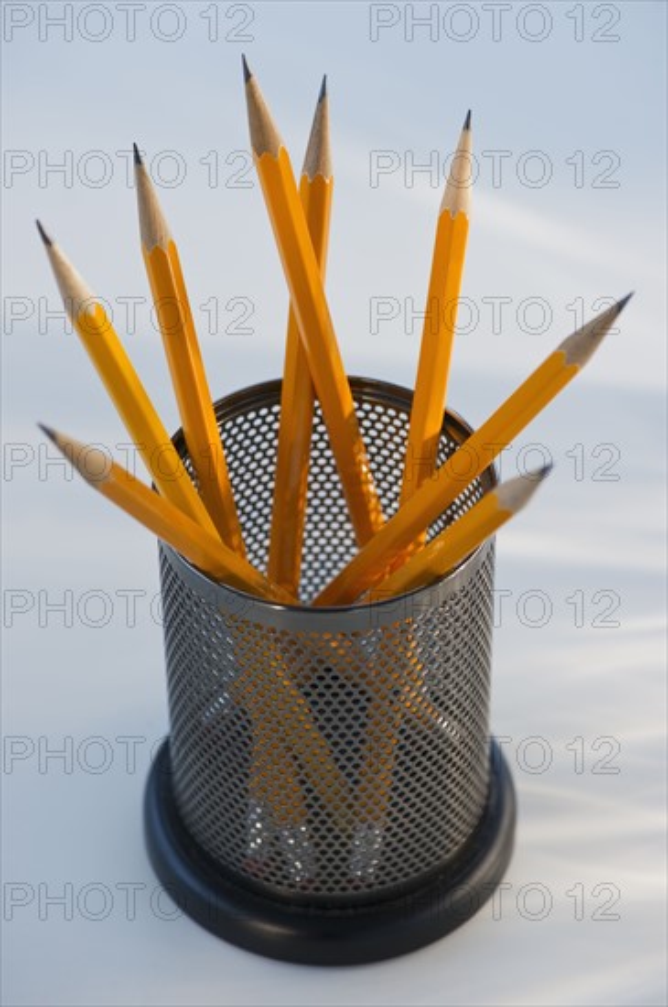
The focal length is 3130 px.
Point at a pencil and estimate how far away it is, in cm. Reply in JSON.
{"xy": [301, 372], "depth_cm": 70.3}
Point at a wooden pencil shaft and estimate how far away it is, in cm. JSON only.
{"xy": [312, 314], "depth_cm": 67.5}
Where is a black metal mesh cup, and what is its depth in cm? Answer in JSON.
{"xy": [326, 725], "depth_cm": 69.7}
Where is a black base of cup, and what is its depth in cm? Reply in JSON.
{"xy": [332, 921], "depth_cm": 72.6}
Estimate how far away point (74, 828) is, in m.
0.762
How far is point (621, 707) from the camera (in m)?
0.785
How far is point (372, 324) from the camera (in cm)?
88.7
